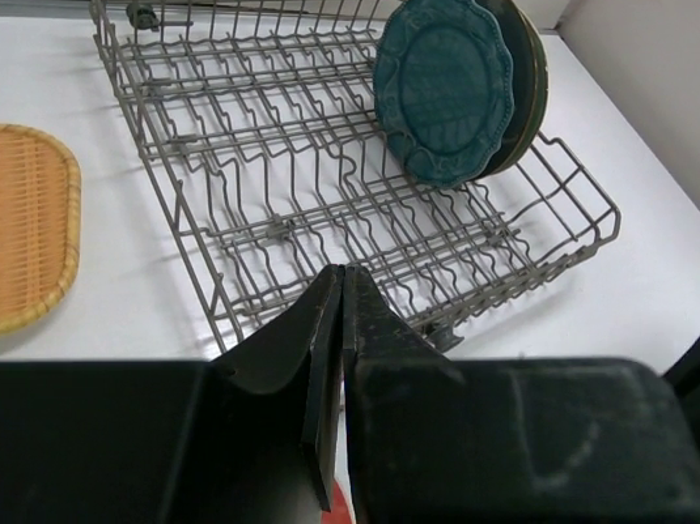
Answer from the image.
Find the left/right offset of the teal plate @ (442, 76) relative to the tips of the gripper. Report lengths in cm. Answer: right: 9.0
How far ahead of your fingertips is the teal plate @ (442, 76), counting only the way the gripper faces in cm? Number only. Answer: 37.0
